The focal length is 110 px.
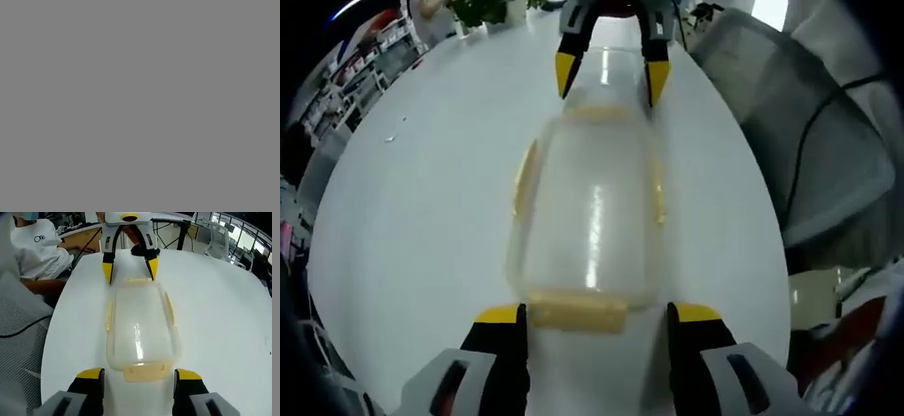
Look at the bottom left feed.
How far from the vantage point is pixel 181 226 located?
443 millimetres

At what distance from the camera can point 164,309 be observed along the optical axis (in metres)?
0.206

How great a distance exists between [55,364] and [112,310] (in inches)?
5.91

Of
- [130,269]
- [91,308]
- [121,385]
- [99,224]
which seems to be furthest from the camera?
[99,224]

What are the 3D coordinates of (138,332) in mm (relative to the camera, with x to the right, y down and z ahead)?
(4, 30, 179)

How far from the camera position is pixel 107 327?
18.1 centimetres

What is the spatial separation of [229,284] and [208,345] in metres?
0.280

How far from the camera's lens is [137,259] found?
12.69 inches

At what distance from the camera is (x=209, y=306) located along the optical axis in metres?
0.213

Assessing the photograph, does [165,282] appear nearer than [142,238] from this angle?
No

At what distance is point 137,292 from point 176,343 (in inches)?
5.23

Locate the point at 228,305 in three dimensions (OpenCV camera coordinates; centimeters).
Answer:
(24.7, -2.3, 21.7)

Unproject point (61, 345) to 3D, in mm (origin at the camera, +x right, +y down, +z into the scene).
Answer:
(-136, 57, 161)

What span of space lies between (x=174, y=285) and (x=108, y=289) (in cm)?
15.6

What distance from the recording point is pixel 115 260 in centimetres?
32.1

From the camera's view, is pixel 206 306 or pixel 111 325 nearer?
pixel 111 325

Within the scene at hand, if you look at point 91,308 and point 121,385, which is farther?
point 91,308

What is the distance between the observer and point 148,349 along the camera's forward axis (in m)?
0.162

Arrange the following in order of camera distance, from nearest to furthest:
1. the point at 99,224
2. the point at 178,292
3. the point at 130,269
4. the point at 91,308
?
1. the point at 91,308
2. the point at 178,292
3. the point at 130,269
4. the point at 99,224

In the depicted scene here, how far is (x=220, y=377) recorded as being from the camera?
0.123 meters

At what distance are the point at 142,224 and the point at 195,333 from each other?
229 millimetres

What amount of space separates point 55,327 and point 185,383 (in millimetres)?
237

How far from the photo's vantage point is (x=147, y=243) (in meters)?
0.185
